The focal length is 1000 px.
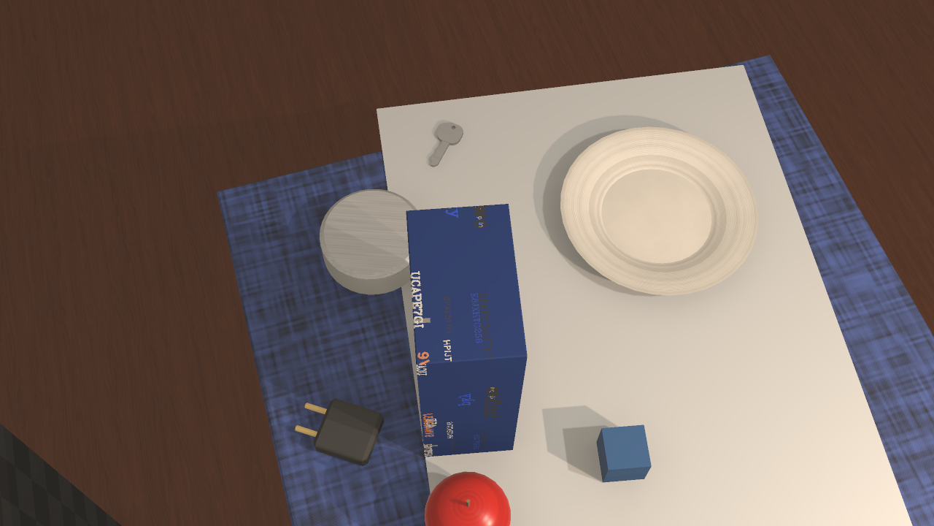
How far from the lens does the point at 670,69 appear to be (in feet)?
6.572

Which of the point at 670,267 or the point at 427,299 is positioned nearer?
the point at 427,299

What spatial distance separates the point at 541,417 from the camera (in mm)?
772

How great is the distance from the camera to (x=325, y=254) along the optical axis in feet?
2.634

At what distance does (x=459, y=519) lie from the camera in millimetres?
679

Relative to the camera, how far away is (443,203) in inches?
34.01

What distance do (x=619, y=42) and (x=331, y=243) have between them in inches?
54.00

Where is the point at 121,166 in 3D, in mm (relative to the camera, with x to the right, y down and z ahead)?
(-649, -180, 1880)

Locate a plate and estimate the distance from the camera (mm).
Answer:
(659, 211), 857 mm

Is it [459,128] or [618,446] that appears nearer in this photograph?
[618,446]

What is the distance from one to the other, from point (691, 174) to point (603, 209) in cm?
8.6

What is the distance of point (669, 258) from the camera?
2.740ft

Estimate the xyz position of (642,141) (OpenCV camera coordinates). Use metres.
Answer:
(0.154, -0.107, 0.880)

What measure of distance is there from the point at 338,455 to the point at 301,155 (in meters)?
1.220

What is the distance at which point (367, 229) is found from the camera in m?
0.810

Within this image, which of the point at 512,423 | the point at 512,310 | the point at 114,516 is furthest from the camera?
the point at 114,516

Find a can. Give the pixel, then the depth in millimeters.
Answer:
(368, 241), 805 millimeters

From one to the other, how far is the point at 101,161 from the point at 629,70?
3.405 feet

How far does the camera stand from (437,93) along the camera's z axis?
6.459 ft
